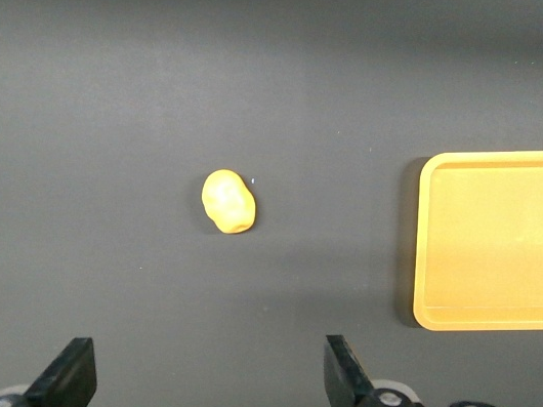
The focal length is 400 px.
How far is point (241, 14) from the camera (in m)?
0.560
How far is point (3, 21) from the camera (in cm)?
56.9
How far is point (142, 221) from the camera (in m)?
0.608
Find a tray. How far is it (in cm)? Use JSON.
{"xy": [489, 222], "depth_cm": 58.8}
